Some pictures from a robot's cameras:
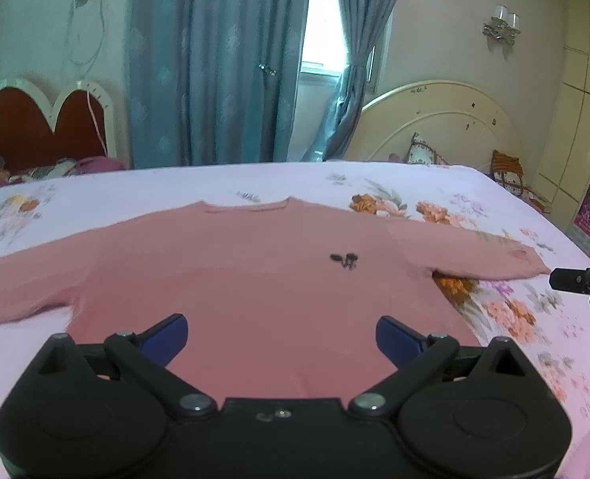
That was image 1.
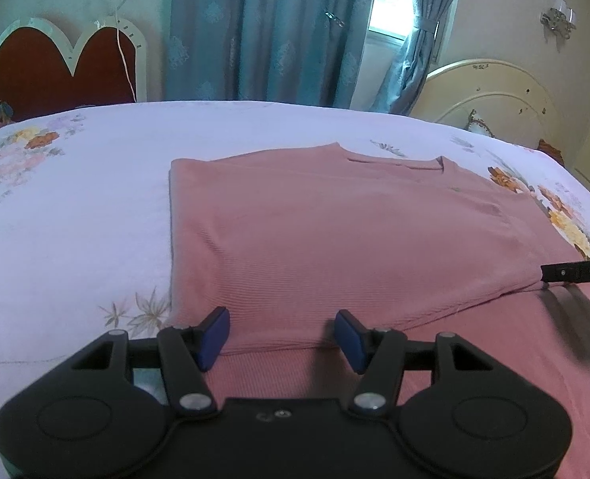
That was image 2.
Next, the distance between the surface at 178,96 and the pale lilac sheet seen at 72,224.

1078 mm

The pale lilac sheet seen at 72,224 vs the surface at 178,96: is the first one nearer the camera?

yep

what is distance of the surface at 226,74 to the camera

1024 mm

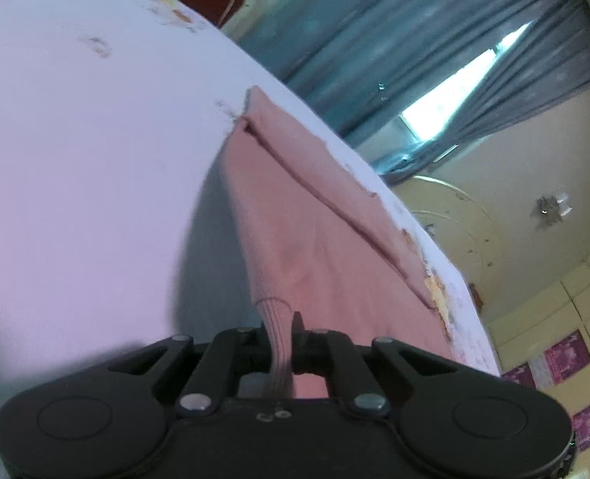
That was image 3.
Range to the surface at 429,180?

1625 mm

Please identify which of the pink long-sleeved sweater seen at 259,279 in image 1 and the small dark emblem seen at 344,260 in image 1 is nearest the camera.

the pink long-sleeved sweater

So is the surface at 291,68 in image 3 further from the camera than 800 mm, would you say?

yep

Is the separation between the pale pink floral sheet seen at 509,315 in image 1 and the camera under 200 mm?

nope

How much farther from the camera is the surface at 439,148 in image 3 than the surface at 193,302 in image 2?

1317 mm

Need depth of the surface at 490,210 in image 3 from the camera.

1726 mm

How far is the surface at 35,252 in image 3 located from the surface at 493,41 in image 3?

1841 mm

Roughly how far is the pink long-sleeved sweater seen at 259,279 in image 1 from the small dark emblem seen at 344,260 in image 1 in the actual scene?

125 mm

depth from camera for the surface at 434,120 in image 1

1494 mm

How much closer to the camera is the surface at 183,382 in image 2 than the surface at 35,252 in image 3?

21 mm

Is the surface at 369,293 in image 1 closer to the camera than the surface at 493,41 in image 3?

yep

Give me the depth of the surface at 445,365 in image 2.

72 mm

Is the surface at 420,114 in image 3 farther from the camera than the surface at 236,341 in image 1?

yep

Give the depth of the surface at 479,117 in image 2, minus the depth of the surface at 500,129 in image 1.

-346 mm

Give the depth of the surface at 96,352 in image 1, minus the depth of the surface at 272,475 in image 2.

37 mm

